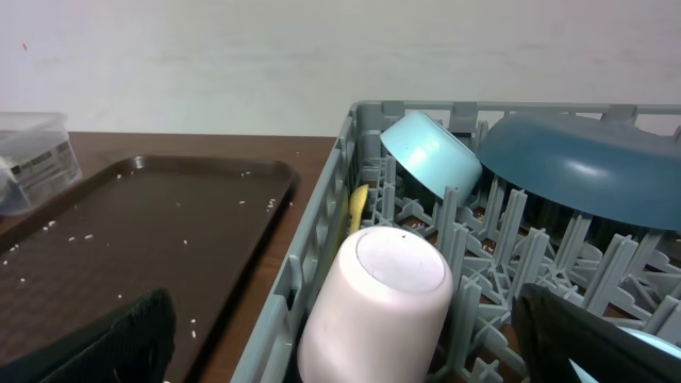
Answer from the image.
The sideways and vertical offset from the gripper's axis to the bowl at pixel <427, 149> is 9 centimeters to the right and 3 centimeters down.
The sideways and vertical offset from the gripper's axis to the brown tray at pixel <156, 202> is 24 centimeters to the left and 13 centimeters down.
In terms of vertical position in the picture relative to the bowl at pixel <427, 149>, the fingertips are further down.
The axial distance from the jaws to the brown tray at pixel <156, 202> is 34 centimeters.
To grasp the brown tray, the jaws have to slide left.
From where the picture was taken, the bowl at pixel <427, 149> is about 33 centimeters away.
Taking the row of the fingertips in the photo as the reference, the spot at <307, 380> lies below it.
